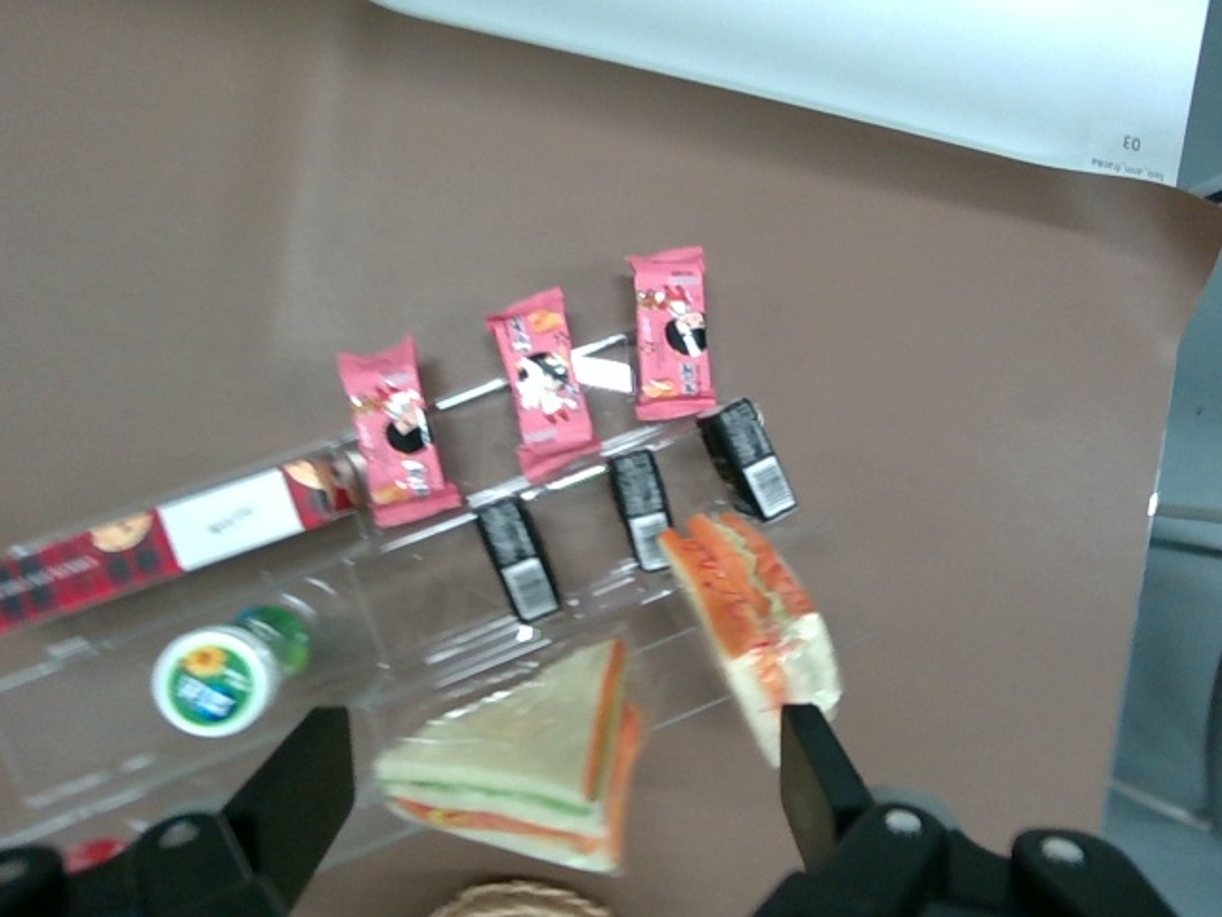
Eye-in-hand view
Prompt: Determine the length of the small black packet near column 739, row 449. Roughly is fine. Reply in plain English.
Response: About 3 inches, I think.

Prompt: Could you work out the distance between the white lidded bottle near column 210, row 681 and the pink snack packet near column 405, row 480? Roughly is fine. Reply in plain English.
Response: Close to 7 inches.

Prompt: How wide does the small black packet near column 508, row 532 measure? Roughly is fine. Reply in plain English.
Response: The small black packet near column 508, row 532: about 1 inch.

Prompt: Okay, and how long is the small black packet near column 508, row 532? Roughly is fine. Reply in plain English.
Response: Maybe 3 inches.

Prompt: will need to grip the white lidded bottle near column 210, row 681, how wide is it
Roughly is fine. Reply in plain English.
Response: 2 inches or so.

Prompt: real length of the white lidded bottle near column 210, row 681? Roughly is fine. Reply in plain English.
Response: It's 4 inches long.

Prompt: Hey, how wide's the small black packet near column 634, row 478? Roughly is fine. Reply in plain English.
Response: Close to 1 inch.

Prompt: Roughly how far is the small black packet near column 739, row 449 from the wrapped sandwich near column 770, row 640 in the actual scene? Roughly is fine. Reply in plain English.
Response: approx 5 inches

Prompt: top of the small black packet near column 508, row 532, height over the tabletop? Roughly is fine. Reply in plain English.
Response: Its top is 6 inches up.

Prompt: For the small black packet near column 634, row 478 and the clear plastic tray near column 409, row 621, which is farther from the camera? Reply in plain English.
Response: The more distant is the clear plastic tray.

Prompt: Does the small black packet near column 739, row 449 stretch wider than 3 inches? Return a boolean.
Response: false

